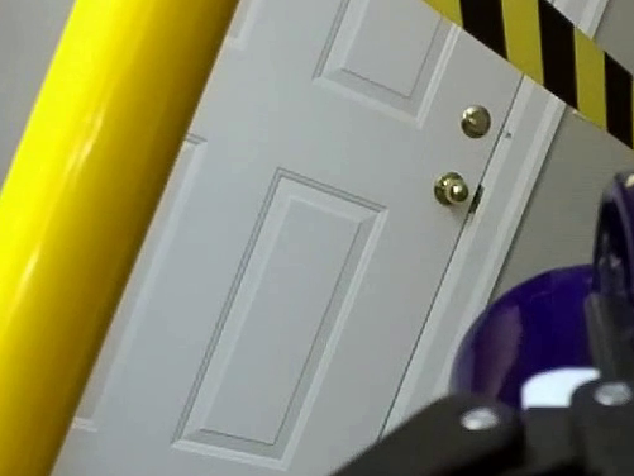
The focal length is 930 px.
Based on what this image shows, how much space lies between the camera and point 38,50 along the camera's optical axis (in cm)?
166.8

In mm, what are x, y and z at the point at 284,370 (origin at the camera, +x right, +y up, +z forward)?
(-60, -261, 1873)

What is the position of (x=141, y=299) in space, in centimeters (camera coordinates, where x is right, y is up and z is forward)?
(-31.0, -11.3, 178.2)

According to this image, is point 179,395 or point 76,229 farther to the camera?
point 179,395

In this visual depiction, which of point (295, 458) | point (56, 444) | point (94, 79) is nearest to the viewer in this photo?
point (94, 79)

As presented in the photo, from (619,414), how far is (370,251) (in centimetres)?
175.5

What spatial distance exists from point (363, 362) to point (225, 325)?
0.953 ft

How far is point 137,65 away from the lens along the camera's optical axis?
41.6 centimetres

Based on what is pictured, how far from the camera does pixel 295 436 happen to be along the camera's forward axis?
190.7 centimetres

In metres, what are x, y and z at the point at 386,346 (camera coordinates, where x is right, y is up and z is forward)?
(0.144, -0.223, 1.918)

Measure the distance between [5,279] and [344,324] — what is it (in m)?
1.48

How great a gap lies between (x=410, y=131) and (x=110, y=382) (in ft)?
2.40

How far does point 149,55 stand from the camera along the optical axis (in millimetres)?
416

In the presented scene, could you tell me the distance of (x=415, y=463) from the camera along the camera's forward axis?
4.29 inches

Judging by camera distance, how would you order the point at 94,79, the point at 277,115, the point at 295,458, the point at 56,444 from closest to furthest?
the point at 94,79 → the point at 56,444 → the point at 277,115 → the point at 295,458

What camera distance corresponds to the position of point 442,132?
1866 mm

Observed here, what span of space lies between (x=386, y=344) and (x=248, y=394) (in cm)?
28.9

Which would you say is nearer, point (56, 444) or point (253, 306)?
point (56, 444)

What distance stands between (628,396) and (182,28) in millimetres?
332

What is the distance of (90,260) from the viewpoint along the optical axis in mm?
435

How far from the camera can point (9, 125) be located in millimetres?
1673

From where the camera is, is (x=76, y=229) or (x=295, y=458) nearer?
(x=76, y=229)

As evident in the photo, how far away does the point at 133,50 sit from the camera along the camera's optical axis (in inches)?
16.32
